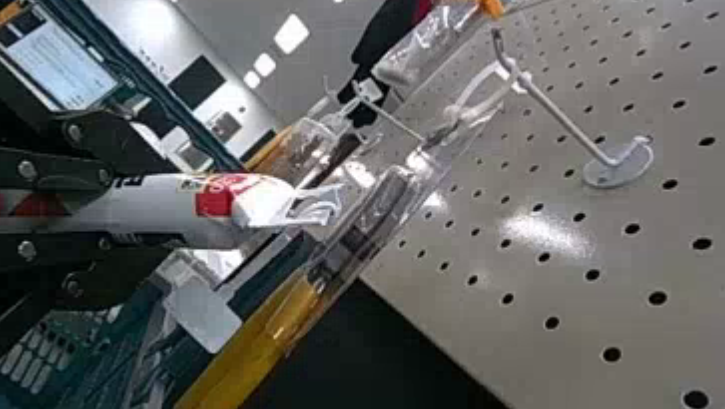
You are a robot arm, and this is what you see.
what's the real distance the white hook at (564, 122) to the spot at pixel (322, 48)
4.469 m.
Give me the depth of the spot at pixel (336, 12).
3.721 m.
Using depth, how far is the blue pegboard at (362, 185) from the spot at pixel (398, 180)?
I can't find the blue pegboard in this picture.
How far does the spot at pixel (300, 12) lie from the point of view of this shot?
4.116 m.
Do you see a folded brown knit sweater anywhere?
No.
